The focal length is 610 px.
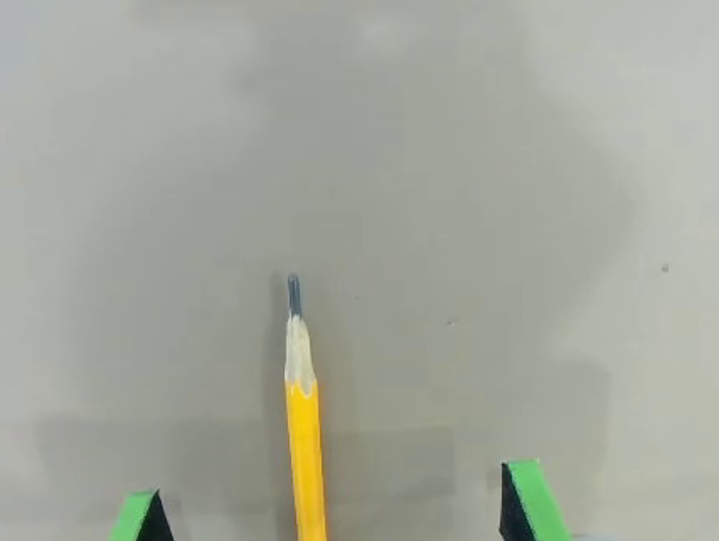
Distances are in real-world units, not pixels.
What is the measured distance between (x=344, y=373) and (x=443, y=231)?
0.137 feet

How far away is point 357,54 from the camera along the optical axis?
126 mm

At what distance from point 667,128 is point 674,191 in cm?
1.6

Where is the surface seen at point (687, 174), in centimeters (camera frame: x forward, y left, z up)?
(13.7, -8.2, 2.5)

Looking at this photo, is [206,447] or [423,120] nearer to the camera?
[423,120]

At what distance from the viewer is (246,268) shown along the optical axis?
138 millimetres

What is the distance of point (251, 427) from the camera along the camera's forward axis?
15.0 centimetres

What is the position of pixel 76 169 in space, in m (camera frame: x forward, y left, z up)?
(0.129, 0.065, 0.024)

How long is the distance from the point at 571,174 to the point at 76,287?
0.12 metres

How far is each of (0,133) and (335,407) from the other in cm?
10.6

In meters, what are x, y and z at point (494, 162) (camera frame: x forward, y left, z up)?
(0.134, -0.030, 0.024)

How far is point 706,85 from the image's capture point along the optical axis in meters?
0.13

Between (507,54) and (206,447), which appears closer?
(507,54)

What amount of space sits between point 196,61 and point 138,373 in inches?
3.01

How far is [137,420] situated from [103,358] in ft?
0.06

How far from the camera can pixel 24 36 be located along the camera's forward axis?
0.12 meters

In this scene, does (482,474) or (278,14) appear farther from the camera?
(482,474)

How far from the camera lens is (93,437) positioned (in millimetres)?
149

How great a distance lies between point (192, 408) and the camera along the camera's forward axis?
0.484ft

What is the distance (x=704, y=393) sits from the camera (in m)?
0.15

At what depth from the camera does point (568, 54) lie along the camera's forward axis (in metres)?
0.13
